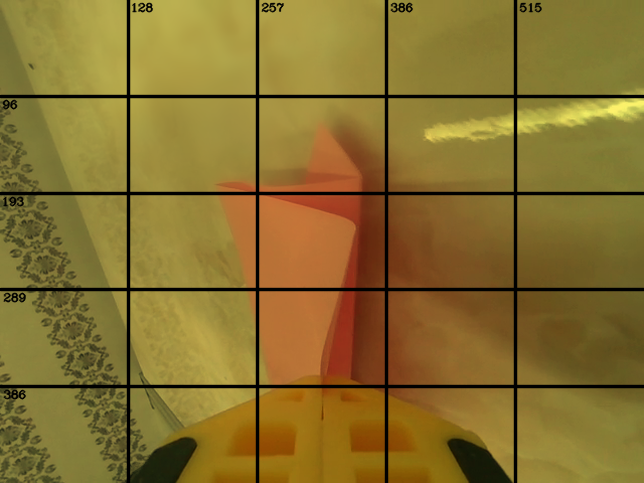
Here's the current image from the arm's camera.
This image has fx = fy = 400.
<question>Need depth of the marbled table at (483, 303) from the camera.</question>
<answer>9.5 cm from the camera.</answer>
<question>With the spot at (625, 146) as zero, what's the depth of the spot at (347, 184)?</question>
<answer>4.7 cm.</answer>
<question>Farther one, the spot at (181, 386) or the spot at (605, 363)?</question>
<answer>The spot at (181, 386) sits farther back.</answer>
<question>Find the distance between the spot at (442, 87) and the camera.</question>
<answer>Roughly 8.5 cm from the viewpoint.</answer>
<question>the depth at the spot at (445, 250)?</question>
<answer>Looks like 9.9 cm.</answer>
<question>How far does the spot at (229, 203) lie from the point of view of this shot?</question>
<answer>Close to 16.4 cm.</answer>
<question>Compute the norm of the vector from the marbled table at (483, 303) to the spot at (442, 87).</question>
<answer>Roughly 5.1 cm.</answer>
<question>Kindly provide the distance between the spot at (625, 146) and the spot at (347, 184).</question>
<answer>Roughly 6.3 cm in a straight line.</answer>
